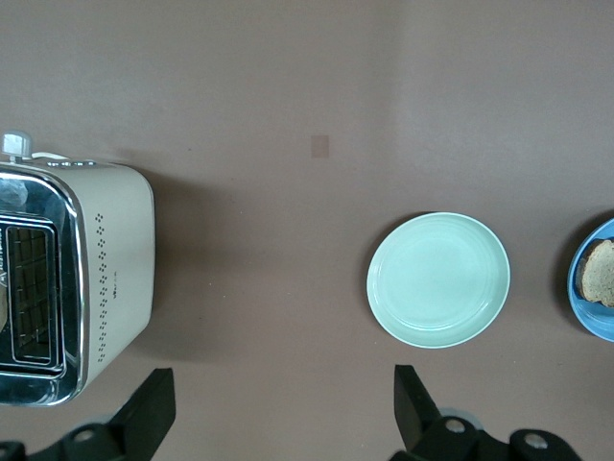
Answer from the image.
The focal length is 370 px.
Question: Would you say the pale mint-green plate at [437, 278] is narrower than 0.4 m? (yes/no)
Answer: Yes.

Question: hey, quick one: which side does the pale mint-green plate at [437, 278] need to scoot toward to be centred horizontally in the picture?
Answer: Left.

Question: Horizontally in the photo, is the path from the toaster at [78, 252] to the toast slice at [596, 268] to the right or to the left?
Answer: Right.

